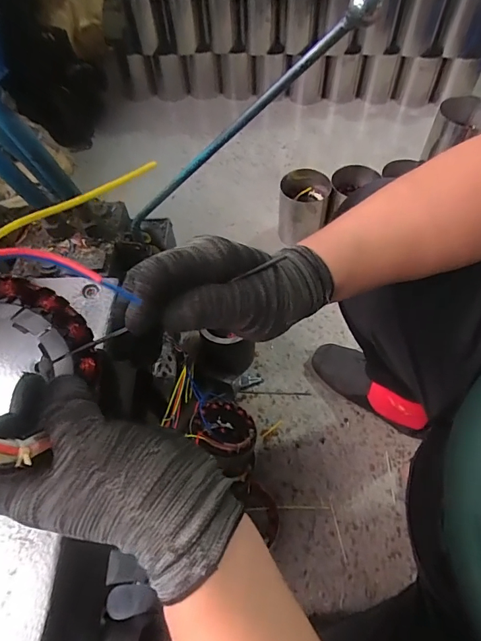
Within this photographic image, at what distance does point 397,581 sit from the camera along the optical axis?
688 mm

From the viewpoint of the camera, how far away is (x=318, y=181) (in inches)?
39.87

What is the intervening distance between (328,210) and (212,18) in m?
0.731

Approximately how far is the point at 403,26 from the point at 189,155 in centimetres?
82.9

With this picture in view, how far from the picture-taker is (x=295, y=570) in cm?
70.9

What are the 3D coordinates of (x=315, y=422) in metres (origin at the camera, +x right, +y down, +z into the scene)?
(0.149, 0.205, 0.830)

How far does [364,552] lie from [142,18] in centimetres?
150.3

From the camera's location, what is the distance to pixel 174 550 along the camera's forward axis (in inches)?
8.11

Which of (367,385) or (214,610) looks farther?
(367,385)

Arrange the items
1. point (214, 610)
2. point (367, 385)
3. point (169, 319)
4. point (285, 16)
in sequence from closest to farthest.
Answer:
point (214, 610) < point (169, 319) < point (367, 385) < point (285, 16)

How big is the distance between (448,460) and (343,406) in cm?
48.2

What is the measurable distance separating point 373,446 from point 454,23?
1242 mm

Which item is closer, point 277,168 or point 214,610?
point 214,610

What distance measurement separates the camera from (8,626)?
12.42 inches

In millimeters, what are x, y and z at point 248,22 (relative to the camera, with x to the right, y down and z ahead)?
(23, -897, 1214)

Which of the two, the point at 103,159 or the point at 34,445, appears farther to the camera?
the point at 103,159

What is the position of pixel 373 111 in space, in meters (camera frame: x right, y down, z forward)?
(0.454, -0.716, 1.401)

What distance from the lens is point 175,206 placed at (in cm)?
112.1

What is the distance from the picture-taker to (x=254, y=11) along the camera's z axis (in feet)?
3.921

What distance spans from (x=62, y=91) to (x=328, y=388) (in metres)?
1.190

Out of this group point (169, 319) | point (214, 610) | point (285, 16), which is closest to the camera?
point (214, 610)

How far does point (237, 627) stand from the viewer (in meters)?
0.204

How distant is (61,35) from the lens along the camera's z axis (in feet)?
4.050
